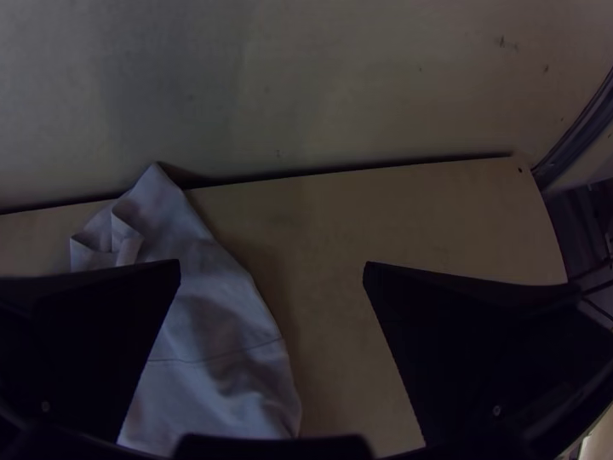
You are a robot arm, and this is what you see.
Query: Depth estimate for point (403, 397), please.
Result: Estimated at 0.196 meters.
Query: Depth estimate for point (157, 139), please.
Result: Estimated at 0.206 meters.
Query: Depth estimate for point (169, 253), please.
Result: Estimated at 0.224 meters.
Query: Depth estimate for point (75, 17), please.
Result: Estimated at 0.092 meters.
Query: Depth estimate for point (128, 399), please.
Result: Estimated at 0.065 meters.
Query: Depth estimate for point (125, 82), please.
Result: Estimated at 0.148 meters.
